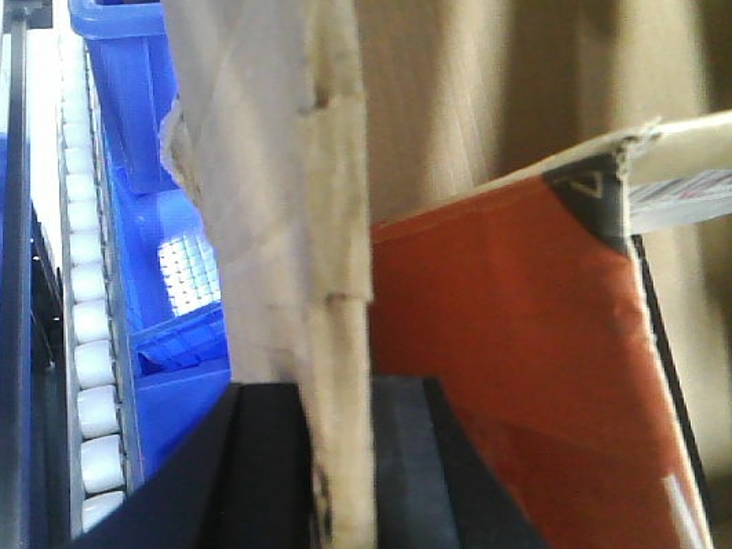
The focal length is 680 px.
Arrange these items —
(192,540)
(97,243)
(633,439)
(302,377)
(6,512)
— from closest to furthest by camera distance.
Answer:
(192,540), (302,377), (633,439), (6,512), (97,243)

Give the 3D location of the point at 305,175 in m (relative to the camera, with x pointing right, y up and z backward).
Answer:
(-0.007, 0.012, -0.080)

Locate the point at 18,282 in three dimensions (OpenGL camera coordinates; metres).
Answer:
(-0.250, -0.006, -0.480)

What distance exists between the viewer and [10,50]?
59.4 cm

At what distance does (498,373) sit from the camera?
167mm

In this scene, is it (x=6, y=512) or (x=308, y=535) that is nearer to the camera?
(x=308, y=535)

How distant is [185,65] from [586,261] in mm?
110

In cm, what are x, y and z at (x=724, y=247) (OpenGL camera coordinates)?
(16.9, 1.3, -33.7)

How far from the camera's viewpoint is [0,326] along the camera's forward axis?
1.482 feet

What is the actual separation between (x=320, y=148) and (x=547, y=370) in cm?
9.0

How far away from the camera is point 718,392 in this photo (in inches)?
12.79

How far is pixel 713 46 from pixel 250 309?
0.300 m

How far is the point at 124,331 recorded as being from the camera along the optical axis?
1.620 feet

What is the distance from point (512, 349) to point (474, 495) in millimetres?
79

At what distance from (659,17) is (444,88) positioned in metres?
0.118

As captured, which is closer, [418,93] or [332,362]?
[332,362]

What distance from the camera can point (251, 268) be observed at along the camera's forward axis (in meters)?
0.130

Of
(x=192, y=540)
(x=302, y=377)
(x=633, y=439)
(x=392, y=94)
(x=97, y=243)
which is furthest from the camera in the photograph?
(x=97, y=243)

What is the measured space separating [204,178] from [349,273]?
107 mm

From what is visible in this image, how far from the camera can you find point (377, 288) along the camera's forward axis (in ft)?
0.671

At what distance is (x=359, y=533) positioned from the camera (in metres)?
0.075

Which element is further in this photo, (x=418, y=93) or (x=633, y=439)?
(x=418, y=93)

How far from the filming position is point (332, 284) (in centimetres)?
7.9
